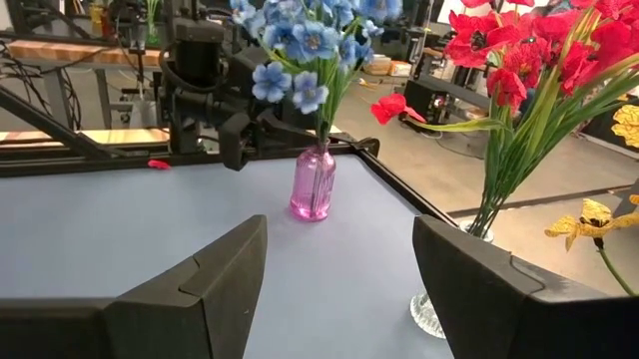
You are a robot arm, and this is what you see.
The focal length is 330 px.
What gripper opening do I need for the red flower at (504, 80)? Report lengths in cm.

Probably around 2.6 cm.

